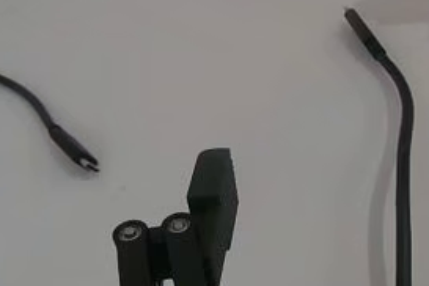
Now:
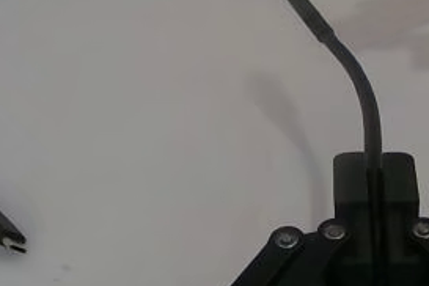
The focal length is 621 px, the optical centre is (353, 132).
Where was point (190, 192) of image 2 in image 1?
[234, 131]
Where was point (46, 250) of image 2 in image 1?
[113, 172]
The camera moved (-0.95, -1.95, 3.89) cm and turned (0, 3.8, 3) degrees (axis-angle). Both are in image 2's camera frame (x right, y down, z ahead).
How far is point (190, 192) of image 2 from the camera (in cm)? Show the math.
In image 1: (234, 131)
Lens distortion: small
Corrected for the turn = (234, 131) rotated by (0, -3.8, -3) degrees = (191, 138)
Disparity in y = 138 − 192 = -54 px
Pixels from centre = 138 − 132 = 6 px
Depth = (focal length × move down − pixels from centre × move ahead) / disparity = (621 × (-1.95) − 6 × 3.89) / (-54) = (-1210.95 − 23.34) / (-54) = -1234.29 / (-54) = 22.9 cm
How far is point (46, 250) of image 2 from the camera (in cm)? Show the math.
In image 1: (113, 172)
Lens distortion: small
Corrected for the turn = (113, 172) rotated by (0, -3.8, -3) degrees = (67, 187)
Disparity in y = 187 − 250 = -63 px
Pixels from centre = 187 − 132 = 55 px
Depth = (focal length × move down − pixels from centre × move ahead) / disparity = (621 × (-1.95) − 55 × 3.89) / (-63) = (-1210.95 − 213.95) / (-63) = -1424.9 / (-63) = 22.6 cm
